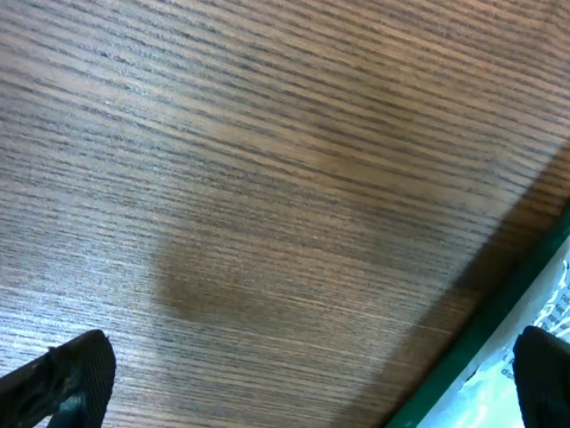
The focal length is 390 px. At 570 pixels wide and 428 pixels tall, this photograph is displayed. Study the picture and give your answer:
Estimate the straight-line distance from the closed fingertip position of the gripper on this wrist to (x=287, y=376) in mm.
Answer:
39

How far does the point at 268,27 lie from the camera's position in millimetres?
104

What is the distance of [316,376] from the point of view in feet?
0.421

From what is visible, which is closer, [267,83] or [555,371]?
[555,371]

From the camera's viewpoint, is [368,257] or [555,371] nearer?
[555,371]

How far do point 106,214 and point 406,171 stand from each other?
0.290 ft

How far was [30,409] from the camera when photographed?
2.83 inches

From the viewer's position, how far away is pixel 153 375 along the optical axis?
127 mm

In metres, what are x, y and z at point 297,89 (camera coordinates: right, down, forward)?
(0.004, -0.034, 0.107)

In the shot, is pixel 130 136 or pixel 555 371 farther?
pixel 130 136

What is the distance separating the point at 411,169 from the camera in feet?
0.369

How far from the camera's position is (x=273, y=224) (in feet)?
0.380

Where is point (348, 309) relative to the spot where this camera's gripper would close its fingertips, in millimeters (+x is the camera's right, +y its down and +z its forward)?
(14, -3, 28)

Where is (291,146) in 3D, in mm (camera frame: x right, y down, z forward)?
(2, -19, 111)

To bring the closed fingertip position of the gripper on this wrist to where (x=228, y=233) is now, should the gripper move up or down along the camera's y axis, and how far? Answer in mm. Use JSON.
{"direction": "up", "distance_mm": 28}

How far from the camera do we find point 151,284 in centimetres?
12.0

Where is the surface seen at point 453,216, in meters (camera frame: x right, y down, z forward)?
(0.052, 0.001, 0.116)

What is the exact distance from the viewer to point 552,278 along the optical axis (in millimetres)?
116

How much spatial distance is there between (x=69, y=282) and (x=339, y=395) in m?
0.093

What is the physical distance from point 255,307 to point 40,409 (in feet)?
0.197

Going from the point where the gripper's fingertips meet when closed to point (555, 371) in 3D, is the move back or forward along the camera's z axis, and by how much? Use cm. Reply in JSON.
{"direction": "back", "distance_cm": 2.9}

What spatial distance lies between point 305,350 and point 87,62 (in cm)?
10.5

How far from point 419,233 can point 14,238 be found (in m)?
0.119

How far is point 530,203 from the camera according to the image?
0.115 m
